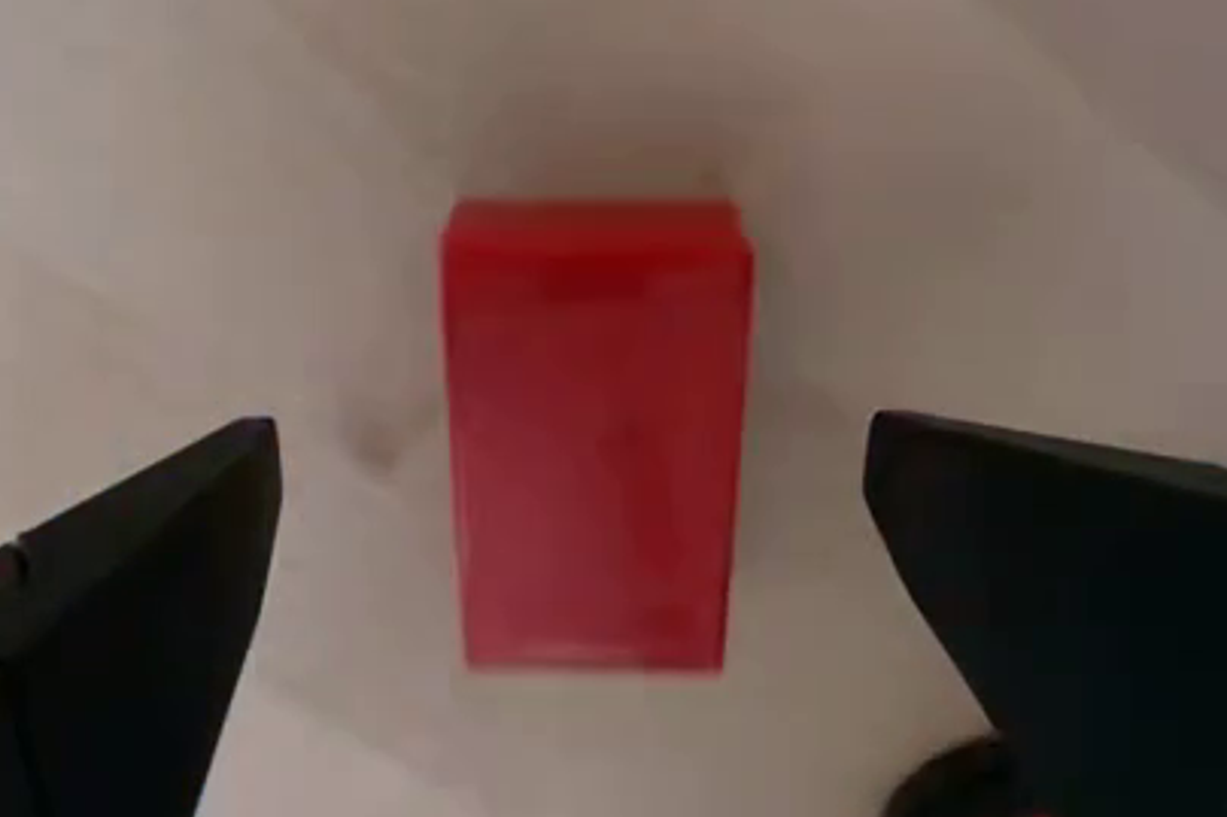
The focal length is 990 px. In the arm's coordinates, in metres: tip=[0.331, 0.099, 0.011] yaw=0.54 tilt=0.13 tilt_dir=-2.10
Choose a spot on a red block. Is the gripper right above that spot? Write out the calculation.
Red block: pixel (596, 426)
Spot straight below the gripper: (592, 428)
Gap right in the image ≈ 0.001 m
Gap up in the image ≈ 0.001 m
Image right, in the arm's axes = (cos(yaw), sin(yaw)) = (cos(0.54), sin(0.54)) = (0.858, 0.514)
Image up, in the arm's axes = (-sin(yaw), cos(yaw)) = (-0.514, 0.858)
Move = gap right * image right + gap up * image up = 0.001 * (0.858, 0.514) + 0.001 * (-0.514, 0.858) = (0.000, 0.001) m
New position = tip + move = (0.331, 0.099) + (0.000, 0.001) = (0.331, 0.100) m
Distance to move = sqrt(0.000^2 + 0.001^2) = 0.001 m
Lined up (within 0.02 m)? 0.001 < 0.02, so yes
